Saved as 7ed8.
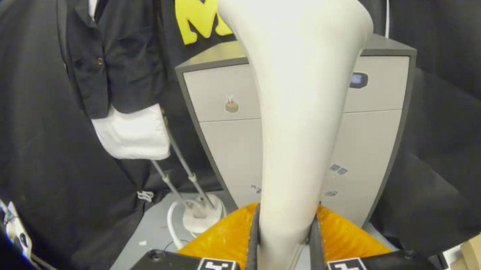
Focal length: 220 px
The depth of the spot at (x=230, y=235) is 10.4 cm.
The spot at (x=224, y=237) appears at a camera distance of 10.3 cm.
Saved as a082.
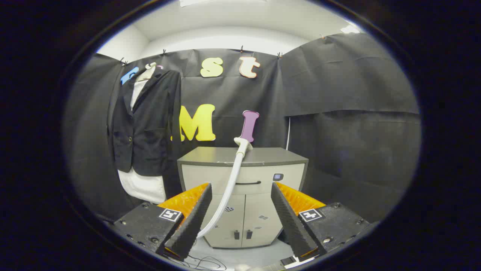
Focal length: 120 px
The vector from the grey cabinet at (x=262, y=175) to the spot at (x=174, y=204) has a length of 38.2 cm.
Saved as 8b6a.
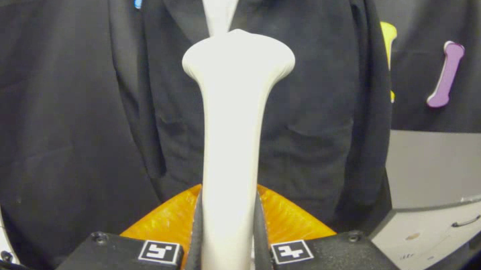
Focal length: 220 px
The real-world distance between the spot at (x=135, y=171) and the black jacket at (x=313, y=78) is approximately 100.7 cm.
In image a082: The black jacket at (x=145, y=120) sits 42.9 cm from the camera.
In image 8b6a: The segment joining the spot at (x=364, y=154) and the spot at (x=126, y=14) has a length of 104.9 cm.
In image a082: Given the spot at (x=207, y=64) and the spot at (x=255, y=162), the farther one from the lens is the spot at (x=207, y=64).
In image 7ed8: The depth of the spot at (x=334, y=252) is 7.8 cm.
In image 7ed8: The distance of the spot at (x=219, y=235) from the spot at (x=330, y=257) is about 5.8 cm.
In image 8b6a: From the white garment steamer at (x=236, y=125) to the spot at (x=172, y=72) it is 25.4 cm.
